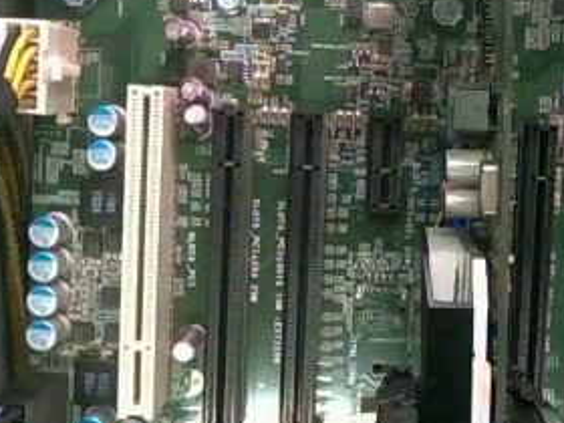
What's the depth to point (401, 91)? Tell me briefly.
In this image, the depth of point (401, 91) is roughly 21.2 centimeters.
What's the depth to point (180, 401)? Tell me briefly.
In this image, the depth of point (180, 401) is roughly 22.6 centimeters.
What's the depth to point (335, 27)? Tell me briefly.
In this image, the depth of point (335, 27) is roughly 21.2 centimeters.
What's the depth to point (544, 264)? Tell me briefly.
In this image, the depth of point (544, 264) is roughly 20.9 centimeters.
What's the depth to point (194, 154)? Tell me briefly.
In this image, the depth of point (194, 154) is roughly 21.9 centimeters.
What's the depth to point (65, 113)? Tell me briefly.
In this image, the depth of point (65, 113) is roughly 21.8 centimeters.
